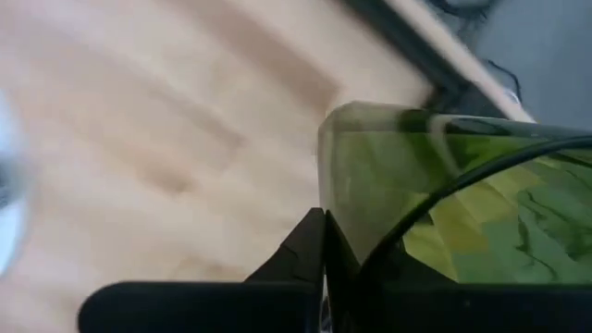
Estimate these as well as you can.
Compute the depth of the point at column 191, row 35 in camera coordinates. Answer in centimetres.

22.6 cm.

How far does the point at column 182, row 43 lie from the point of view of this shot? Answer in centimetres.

22.6 cm.

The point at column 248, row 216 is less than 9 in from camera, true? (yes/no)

No.

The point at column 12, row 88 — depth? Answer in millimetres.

213 mm.

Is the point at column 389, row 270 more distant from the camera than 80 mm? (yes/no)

No.

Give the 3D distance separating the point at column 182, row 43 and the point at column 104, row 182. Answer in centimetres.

13.2 cm.

